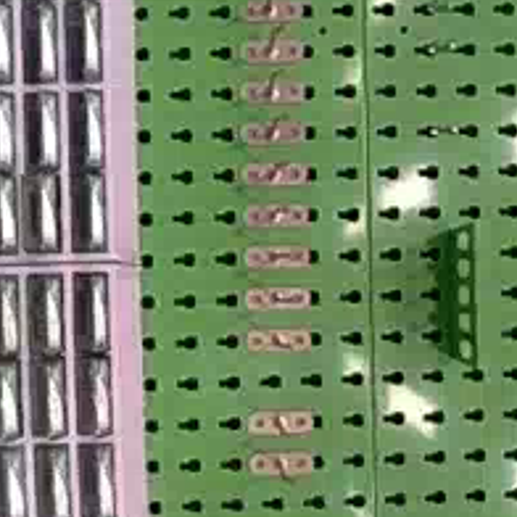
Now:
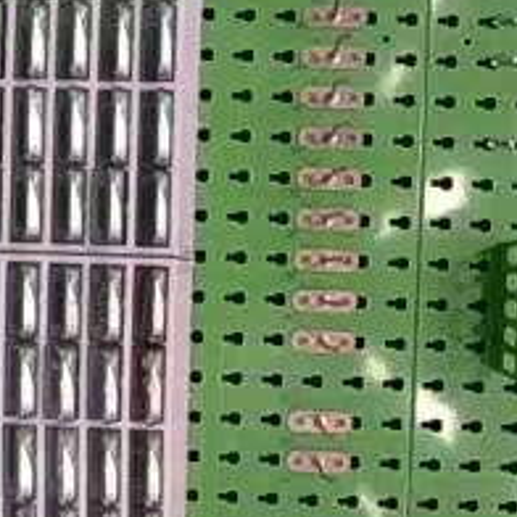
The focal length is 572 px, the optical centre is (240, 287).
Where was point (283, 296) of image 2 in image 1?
[234, 297]
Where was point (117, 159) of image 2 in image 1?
[47, 164]
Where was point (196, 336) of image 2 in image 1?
[147, 343]
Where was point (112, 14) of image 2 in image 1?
[33, 14]
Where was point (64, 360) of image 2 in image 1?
[4, 376]
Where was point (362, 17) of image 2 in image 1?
[297, 10]
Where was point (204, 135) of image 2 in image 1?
[144, 137]
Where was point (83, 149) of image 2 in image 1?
[11, 155]
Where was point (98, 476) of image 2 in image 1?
[48, 495]
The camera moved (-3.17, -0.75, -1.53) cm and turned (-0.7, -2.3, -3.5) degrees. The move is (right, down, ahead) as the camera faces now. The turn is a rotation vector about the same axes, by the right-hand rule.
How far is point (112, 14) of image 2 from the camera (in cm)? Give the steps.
In image 1: (33, 14)
Lens distortion: small
With the camera's turn undone = (33, 14) rotated by (0.7, 2.3, 3.5) degrees = (74, -2)
Shift in x = 74 - 112 = -38 px
Pixels from centre = 74 - 240 = -166 px
Depth = (focal length × move right - pixels from centre × move ahead) / shift = (572 × (-3.17) - (-166) × (-1.53)) / (-38) = (-1813.24 - 253.98) / (-38) = -2067.22 / (-38) = 54.4 cm
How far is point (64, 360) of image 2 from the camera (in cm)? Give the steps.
In image 1: (4, 376)
Lens distortion: small
With the camera's turn undone = (4, 376) rotated by (0.7, 2.3, 3.5) degrees = (26, 354)
Shift in x = 26 - 64 = -38 px
Pixels from centre = 26 - 240 = -214 px
Depth = (focal length × move right - pixels from centre × move ahead) / shift = (572 × (-3.17) - (-214) × (-1.53)) / (-38) = (-1813.24 - 327.42) / (-38) = -2140.66 / (-38) = 56.3 cm
